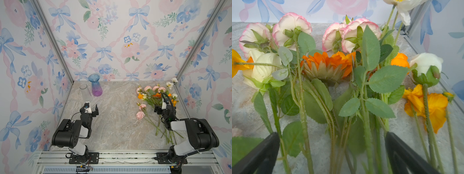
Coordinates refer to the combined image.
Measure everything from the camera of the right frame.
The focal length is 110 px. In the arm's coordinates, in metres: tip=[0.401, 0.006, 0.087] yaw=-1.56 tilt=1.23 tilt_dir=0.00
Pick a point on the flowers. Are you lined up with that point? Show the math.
Flowers: pixel (328, 66)
Going straight down, the gripper lands at: (329, 156)
Offset right in the image ≈ -0.004 m
Offset up in the image ≈ 0.093 m
Image right, in the arm's axes = (cos(yaw), sin(yaw)) = (cos(-1.56), sin(-1.56)) = (0.011, -1.000)
Image up, in the arm's axes = (-sin(yaw), cos(yaw)) = (1.000, 0.011)
Move = offset right × image right + offset up × image up = -0.004 × (0.011, -1.000) + 0.093 × (1.000, 0.011) = (0.093, 0.005) m
Target = tip + move = (0.401, 0.006) + (0.093, 0.005) = (0.494, 0.011) m
Length of the move = √(0.093² + 0.005²) = 0.093 m
Lined up (within 0.02 m)? 0.093 ≥ 0.02, so no
